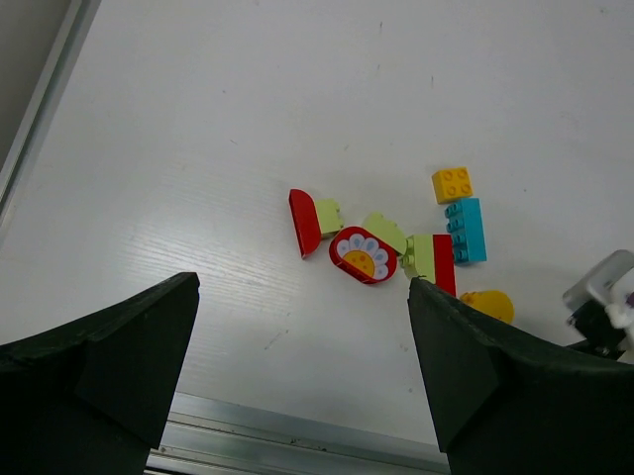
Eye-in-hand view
I want to know the distance between the gripper fingertips and the yellow lego at (452, 183). Give it in centimetres.
29.6
